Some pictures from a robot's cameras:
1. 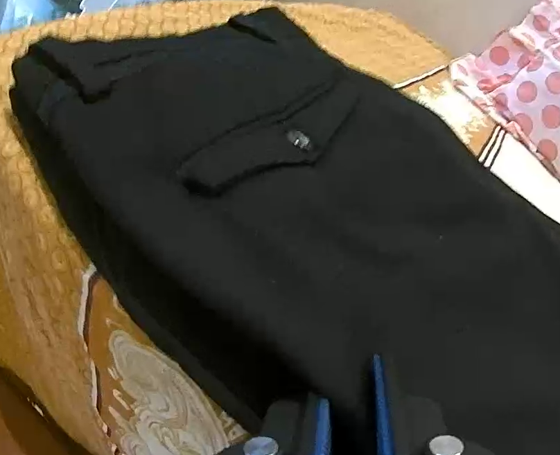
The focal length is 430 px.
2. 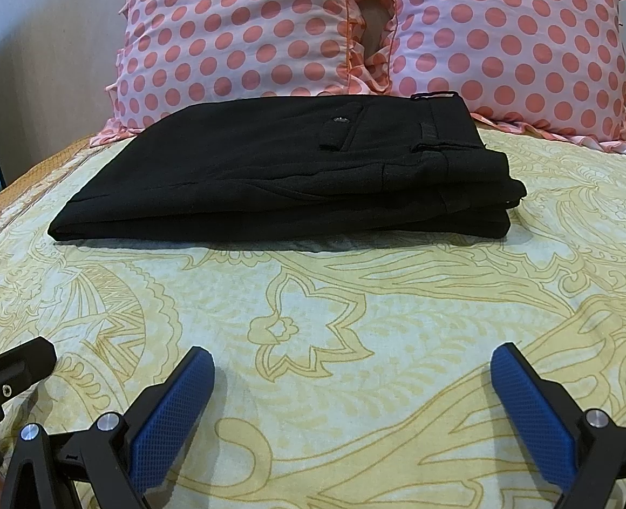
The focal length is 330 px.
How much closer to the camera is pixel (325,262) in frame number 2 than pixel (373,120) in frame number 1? 6 centimeters
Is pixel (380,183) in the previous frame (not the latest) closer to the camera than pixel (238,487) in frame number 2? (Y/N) N
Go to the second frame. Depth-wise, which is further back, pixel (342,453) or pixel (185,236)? Pixel (185,236)
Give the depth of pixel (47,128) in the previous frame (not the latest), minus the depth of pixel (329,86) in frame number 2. -27 centimeters
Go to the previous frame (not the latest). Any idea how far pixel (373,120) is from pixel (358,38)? Roughly 23 centimeters
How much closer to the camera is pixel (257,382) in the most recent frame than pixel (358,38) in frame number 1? 29 centimeters
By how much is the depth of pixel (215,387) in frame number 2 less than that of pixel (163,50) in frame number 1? 8 centimeters
